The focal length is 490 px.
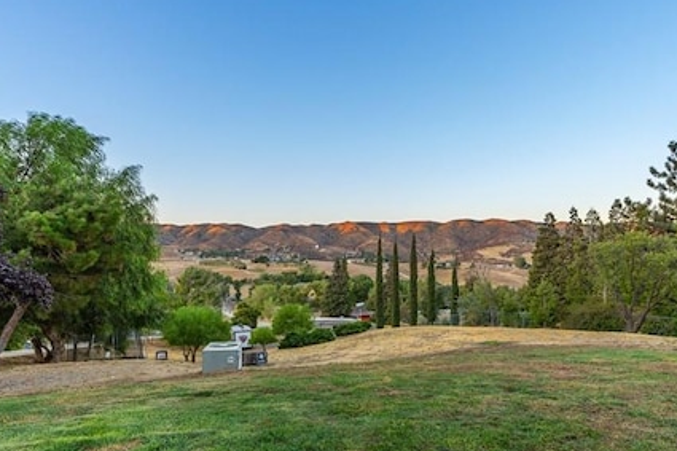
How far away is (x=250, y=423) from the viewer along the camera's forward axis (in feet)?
12.8

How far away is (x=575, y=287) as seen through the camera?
21.4 metres

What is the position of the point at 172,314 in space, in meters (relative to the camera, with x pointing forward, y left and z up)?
(16.81, 5.69, -3.12)

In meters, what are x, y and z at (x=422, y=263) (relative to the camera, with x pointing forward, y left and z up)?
(35.08, -6.20, -2.87)

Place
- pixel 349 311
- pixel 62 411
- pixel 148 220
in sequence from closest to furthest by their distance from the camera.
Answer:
pixel 62 411 < pixel 148 220 < pixel 349 311

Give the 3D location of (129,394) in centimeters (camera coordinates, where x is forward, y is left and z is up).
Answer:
(587, 252, -206)

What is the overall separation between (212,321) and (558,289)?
15.7 metres

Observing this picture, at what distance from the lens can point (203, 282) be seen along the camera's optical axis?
117 feet

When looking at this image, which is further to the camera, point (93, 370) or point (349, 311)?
point (349, 311)

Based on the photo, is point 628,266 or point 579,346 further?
point 628,266

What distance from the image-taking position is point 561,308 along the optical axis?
21824 mm

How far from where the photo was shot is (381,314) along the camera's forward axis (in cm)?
2681

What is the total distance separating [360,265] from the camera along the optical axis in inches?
1919

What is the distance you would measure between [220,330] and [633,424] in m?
15.4

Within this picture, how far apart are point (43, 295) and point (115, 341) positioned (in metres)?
8.04

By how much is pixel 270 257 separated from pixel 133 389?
50.3 meters

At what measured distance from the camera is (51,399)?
19.1 ft

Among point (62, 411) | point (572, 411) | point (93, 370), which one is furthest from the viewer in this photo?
point (93, 370)

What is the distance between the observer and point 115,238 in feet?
38.0

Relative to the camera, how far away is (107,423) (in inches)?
163

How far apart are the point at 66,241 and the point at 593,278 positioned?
57.8ft

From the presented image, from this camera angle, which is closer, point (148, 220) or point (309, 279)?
point (148, 220)

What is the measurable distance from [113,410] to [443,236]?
4739cm
